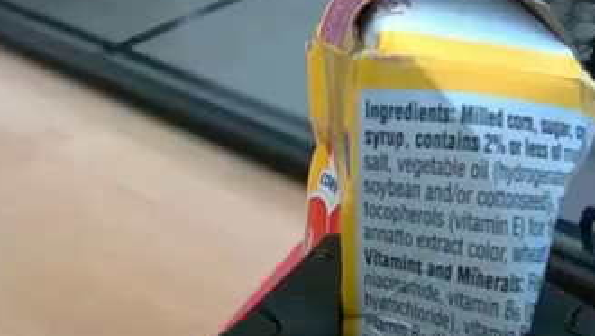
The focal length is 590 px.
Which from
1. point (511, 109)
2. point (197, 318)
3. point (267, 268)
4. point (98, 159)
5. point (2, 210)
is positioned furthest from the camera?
point (98, 159)

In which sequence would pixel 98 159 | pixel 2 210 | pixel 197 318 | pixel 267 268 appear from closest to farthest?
pixel 197 318
pixel 267 268
pixel 2 210
pixel 98 159

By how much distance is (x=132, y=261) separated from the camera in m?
0.28

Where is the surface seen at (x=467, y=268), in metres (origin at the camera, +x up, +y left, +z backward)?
(-0.012, -0.020, -0.069)

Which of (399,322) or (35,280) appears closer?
(399,322)

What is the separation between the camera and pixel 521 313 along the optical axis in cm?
6.8

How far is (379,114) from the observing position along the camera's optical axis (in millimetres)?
71

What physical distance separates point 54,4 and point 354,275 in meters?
2.92

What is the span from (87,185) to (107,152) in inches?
1.23

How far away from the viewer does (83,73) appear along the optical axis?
0.41 metres

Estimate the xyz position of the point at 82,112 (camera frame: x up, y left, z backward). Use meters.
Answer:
(0.036, 0.139, -0.387)

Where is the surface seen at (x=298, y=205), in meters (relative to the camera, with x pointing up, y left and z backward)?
(-0.020, -0.001, -0.318)

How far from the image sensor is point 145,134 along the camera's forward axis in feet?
1.21

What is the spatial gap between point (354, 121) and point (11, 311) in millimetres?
236

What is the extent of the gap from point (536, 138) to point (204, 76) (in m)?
2.17

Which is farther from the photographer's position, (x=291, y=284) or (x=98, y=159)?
(x=98, y=159)

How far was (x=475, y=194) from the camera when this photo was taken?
0.07m

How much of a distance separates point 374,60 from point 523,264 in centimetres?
3.0

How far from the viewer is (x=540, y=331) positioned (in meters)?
0.07

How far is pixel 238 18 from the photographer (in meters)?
2.61

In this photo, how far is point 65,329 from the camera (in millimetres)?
252

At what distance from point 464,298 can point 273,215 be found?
0.24 m

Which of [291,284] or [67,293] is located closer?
[291,284]
